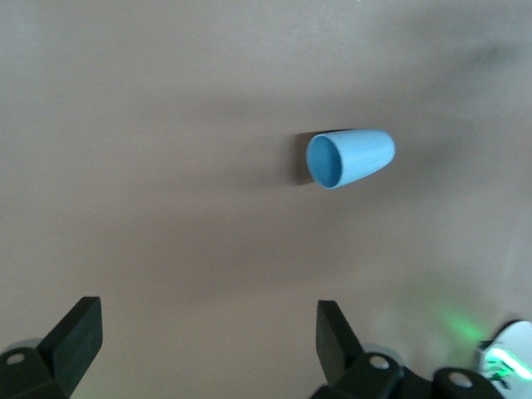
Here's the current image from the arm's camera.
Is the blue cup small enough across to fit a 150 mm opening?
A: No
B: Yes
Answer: B
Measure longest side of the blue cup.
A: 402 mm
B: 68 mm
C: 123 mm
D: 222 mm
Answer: C
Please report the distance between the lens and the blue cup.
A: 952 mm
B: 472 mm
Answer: B
